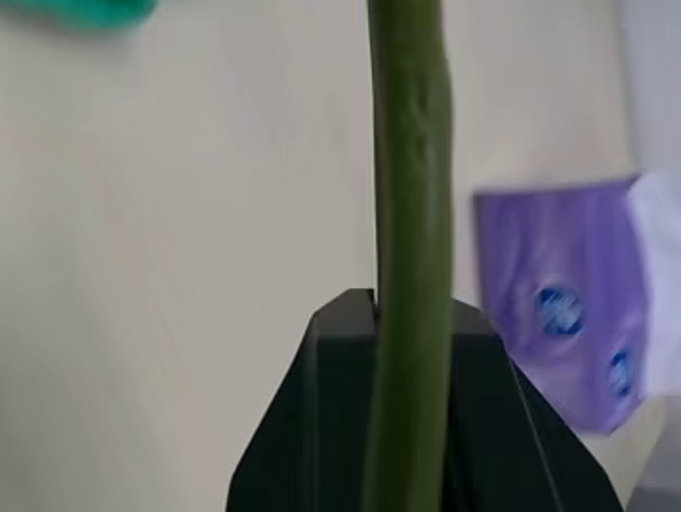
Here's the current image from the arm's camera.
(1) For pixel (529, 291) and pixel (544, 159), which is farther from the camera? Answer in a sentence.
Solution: The farther one is pixel (544, 159).
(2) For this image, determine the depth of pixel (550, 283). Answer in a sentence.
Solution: The depth is 35.4 centimetres.
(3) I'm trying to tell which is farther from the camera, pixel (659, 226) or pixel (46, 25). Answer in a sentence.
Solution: Pixel (659, 226), it's more distant.
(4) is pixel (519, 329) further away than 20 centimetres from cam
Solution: Yes.
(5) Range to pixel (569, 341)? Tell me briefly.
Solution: About 35.3 centimetres.
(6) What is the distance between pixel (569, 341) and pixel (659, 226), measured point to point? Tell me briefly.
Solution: Estimated: 7.4 centimetres.
